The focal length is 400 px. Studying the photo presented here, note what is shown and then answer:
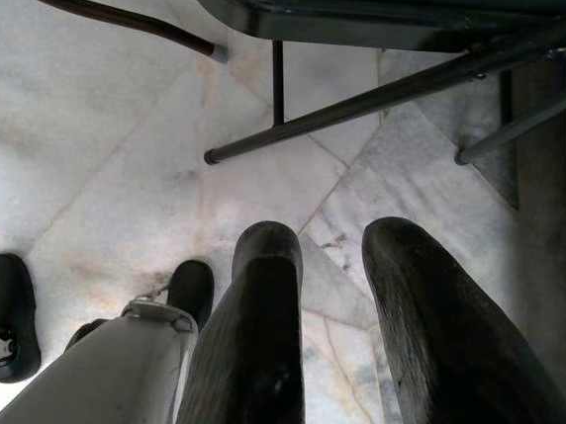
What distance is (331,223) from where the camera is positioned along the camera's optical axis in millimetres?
689

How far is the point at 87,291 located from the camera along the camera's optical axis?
63.3 centimetres

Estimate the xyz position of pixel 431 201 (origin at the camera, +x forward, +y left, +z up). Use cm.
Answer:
(71.2, -26.1, 1.9)

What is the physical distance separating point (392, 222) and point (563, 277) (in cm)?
61.2

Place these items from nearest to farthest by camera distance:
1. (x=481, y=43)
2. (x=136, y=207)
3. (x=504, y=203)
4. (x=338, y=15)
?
(x=338, y=15) < (x=481, y=43) < (x=136, y=207) < (x=504, y=203)

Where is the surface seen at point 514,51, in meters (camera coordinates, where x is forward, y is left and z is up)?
(0.277, -0.157, 0.109)

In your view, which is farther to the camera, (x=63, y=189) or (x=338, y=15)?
(x=63, y=189)

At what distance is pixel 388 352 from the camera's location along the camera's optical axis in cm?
8.6

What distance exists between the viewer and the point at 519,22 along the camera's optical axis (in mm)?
270

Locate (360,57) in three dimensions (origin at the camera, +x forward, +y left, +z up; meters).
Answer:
(0.699, -0.134, 0.267)

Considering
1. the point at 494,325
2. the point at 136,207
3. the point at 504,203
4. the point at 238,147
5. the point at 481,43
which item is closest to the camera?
the point at 494,325

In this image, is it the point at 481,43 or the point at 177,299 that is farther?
the point at 177,299

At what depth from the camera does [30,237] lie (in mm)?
623

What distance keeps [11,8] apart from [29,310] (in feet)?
1.58

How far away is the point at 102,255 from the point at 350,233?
410 millimetres

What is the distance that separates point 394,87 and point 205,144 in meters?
0.38

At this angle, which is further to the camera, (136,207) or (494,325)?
(136,207)

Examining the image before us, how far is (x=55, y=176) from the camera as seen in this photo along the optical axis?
2.072ft

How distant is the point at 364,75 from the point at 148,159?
1.287ft

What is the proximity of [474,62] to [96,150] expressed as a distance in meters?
0.56

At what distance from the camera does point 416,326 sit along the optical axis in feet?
0.22

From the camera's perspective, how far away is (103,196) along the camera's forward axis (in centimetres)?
64.0

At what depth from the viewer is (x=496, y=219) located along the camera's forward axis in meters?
0.72
